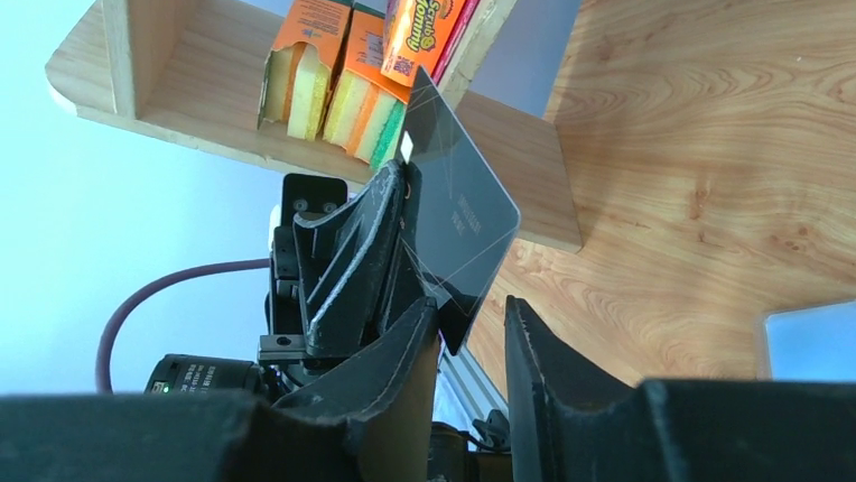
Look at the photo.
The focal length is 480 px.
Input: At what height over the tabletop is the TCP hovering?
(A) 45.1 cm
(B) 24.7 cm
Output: (B) 24.7 cm
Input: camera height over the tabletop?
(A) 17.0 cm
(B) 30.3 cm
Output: (B) 30.3 cm
